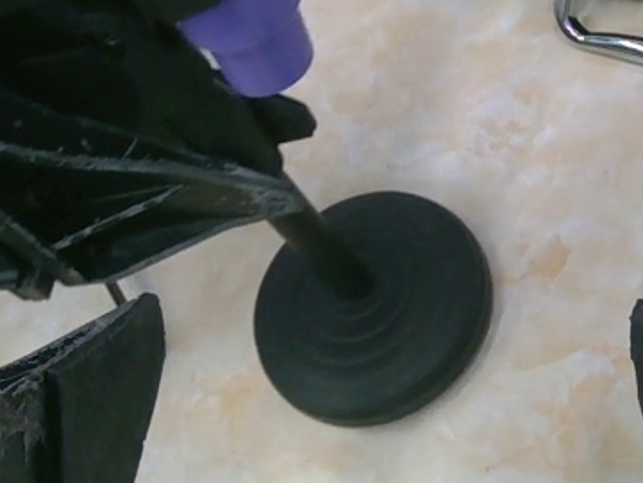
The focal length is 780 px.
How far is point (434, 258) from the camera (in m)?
0.34
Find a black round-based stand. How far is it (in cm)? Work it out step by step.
Position in the image: (375, 292)
Endpoints: (255, 336), (492, 282)
Span in the image = √((492 - 255)² + (336 - 282)²) = 243 px
Physical span ≈ 11.2 cm
Depth = focal length · physical span / span in the image = 780 · 11.2 / 243 = 36.0 cm
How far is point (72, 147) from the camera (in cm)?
21.9
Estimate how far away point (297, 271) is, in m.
0.36
